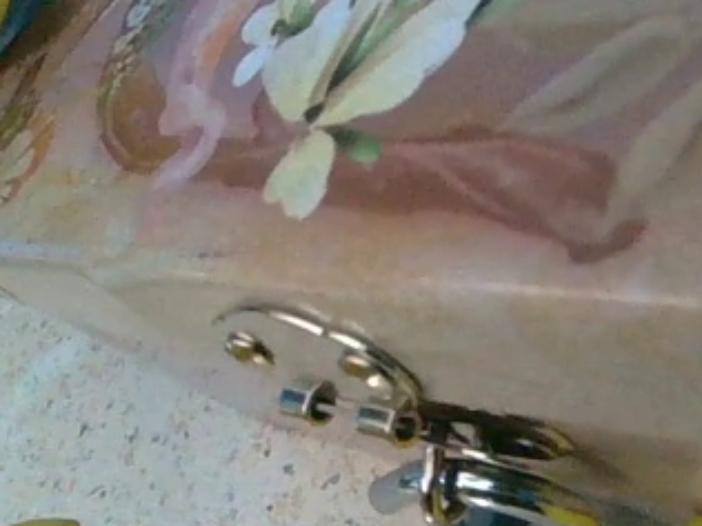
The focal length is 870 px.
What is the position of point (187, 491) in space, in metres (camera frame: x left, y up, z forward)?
(0.038, -0.053, 0.202)

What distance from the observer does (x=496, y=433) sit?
0.273 feet

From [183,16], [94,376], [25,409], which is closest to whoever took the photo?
[183,16]

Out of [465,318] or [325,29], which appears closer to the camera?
[465,318]

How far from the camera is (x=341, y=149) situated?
0.068 m

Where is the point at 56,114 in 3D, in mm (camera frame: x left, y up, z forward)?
(40, 20, 120)

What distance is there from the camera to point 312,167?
2.73 inches

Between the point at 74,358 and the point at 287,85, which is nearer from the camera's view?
the point at 287,85

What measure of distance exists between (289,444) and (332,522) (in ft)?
0.080

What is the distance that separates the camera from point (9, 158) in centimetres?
12.4

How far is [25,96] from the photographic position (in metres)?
0.136

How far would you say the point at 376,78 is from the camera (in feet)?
0.227

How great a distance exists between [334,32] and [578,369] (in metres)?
0.038

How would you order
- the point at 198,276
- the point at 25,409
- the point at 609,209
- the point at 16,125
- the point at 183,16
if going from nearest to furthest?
the point at 609,209, the point at 198,276, the point at 183,16, the point at 16,125, the point at 25,409

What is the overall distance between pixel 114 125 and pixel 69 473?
16.5 centimetres

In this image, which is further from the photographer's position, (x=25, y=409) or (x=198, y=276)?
(x=25, y=409)

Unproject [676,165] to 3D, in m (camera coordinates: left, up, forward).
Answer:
(-0.017, 0.005, 0.045)

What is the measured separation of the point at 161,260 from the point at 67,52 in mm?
67

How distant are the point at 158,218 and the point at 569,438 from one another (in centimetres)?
4.3

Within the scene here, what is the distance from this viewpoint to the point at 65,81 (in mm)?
125

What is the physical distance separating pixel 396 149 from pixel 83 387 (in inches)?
8.67

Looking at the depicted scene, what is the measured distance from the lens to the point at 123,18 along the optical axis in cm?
12.2

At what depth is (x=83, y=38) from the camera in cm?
13.0
